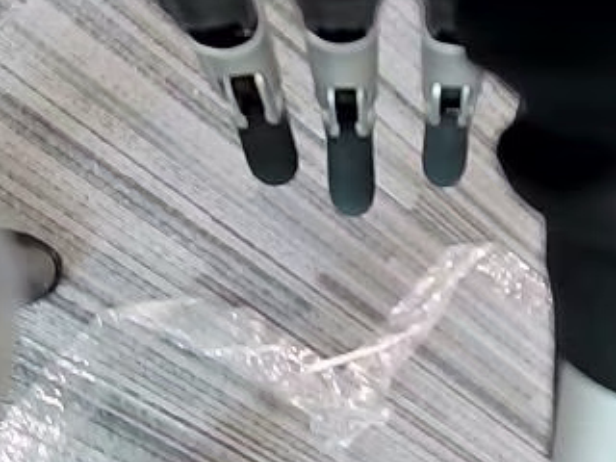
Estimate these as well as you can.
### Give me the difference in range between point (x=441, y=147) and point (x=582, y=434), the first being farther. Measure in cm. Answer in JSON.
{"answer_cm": 9.2}

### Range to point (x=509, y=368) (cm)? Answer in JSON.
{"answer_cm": 63.5}

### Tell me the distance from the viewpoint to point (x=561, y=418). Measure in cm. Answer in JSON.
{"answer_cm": 8.2}

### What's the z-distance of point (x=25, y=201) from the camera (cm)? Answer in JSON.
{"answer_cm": 55.1}

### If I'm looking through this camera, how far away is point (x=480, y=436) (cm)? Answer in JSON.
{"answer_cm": 61.7}

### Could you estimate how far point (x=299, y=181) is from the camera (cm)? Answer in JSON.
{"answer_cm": 60.5}

